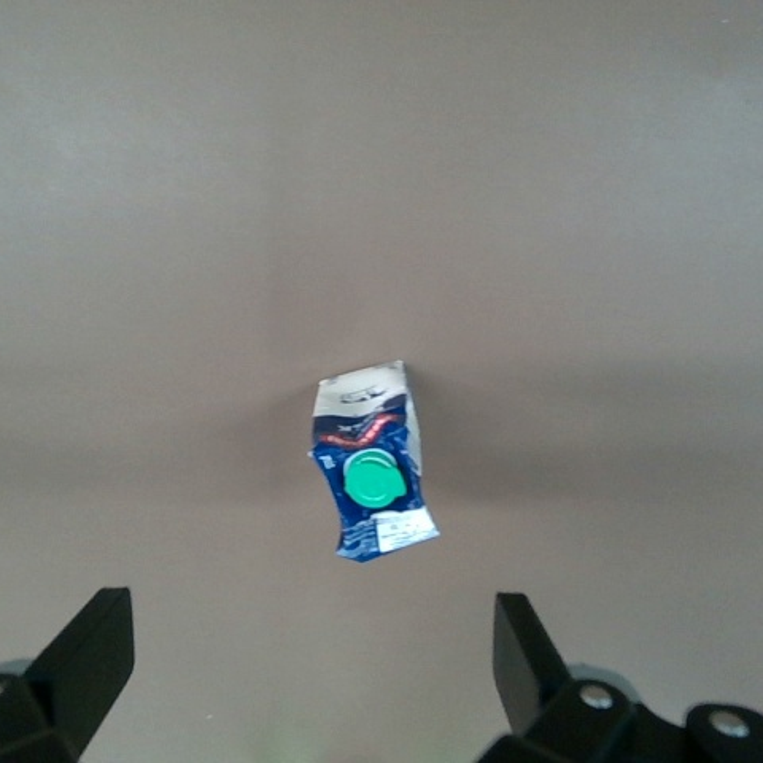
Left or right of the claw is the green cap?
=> right
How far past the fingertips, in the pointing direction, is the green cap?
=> 191 millimetres
